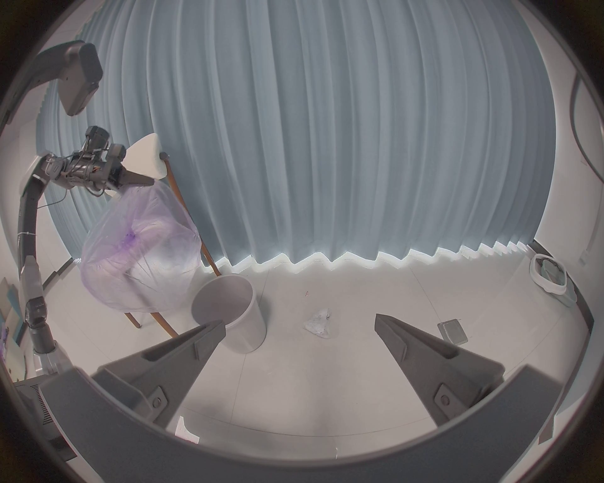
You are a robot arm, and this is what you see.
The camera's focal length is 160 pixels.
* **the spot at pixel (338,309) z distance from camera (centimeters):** 66
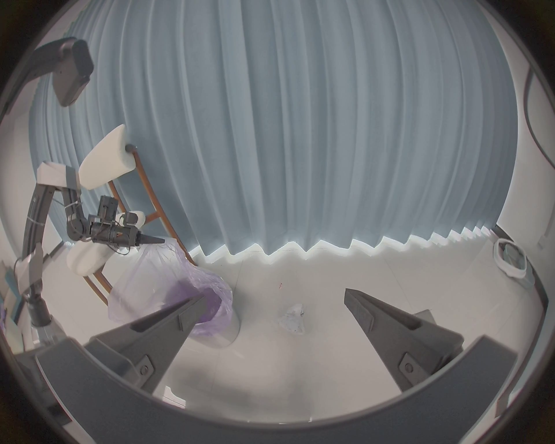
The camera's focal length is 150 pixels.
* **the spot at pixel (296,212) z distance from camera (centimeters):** 75
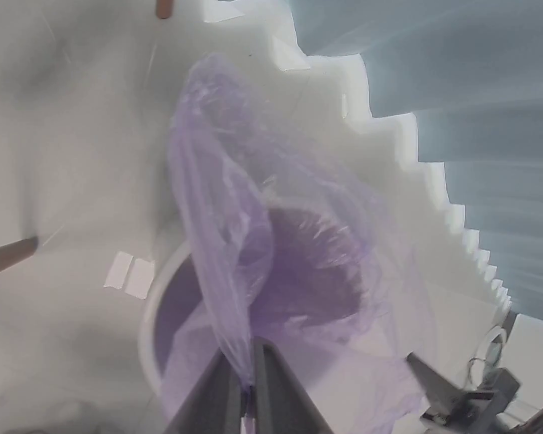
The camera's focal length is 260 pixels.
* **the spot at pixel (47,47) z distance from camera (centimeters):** 26
